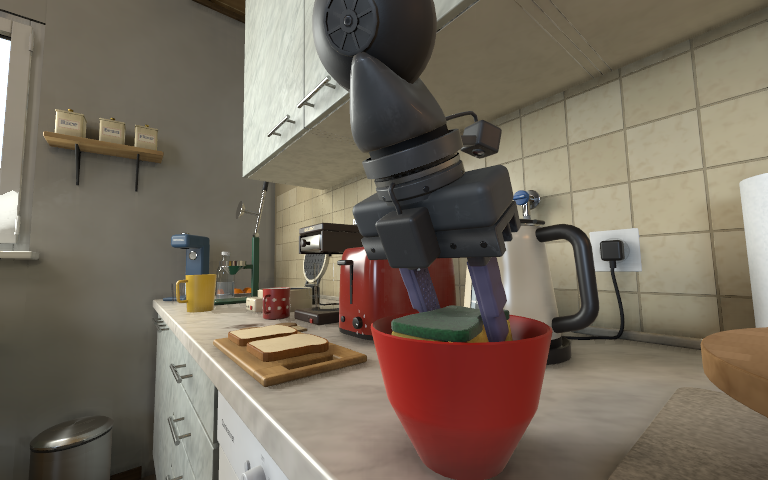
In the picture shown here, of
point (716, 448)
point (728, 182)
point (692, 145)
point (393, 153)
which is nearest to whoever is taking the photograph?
point (393, 153)

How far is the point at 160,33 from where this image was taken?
1.770 m

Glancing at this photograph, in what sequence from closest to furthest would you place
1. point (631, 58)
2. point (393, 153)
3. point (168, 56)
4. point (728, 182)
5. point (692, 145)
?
point (393, 153), point (728, 182), point (692, 145), point (631, 58), point (168, 56)

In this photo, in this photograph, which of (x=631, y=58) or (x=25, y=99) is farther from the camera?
(x=25, y=99)

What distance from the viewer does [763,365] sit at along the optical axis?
0.206 meters

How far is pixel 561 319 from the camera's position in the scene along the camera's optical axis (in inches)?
18.75

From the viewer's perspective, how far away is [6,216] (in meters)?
1.357

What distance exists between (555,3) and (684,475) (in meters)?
0.575

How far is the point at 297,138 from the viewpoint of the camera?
3.124 feet

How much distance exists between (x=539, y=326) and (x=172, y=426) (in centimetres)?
95.2

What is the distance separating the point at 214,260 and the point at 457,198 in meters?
1.960

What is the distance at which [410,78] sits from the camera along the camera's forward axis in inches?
7.75

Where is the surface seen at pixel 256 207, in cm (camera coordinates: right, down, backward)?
(-81.2, -20.7, -202.6)

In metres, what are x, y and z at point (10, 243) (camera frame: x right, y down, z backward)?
(-1.598, 0.015, -1.361)

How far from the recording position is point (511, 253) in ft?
1.629

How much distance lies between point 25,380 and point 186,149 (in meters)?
1.269

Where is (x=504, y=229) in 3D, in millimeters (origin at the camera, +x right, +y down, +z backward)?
(79, -7, -207)

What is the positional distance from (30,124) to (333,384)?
198.0cm

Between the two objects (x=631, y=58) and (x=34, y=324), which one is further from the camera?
(x=34, y=324)

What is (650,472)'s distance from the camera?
21.6 cm

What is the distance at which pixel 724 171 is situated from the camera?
1.698ft

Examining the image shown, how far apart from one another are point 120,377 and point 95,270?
53.5 cm

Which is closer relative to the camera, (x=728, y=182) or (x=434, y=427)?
(x=434, y=427)
